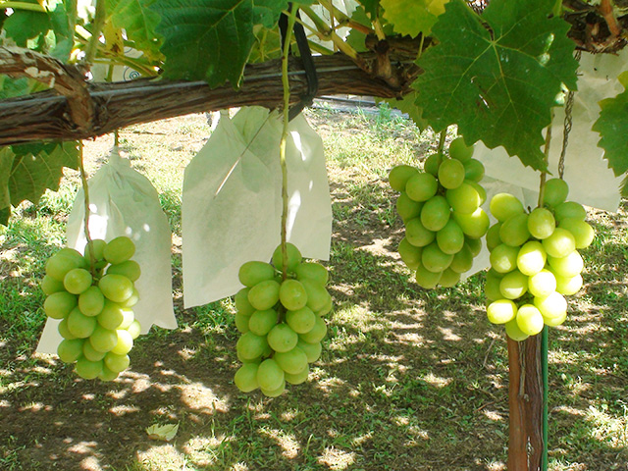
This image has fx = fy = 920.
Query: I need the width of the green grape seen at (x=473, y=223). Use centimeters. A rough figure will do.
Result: 3cm or so.
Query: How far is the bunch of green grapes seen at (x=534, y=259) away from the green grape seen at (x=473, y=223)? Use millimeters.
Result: I'd say 71mm.
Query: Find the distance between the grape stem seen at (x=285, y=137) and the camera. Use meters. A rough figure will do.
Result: Somewhere near 0.79m.
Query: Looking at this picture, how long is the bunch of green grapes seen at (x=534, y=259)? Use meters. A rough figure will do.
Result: close to 0.14m
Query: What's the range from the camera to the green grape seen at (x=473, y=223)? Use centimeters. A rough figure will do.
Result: The camera is 83cm from the green grape seen at (x=473, y=223).
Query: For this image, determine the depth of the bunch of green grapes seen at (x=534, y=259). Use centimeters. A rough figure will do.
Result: Looks like 79cm.
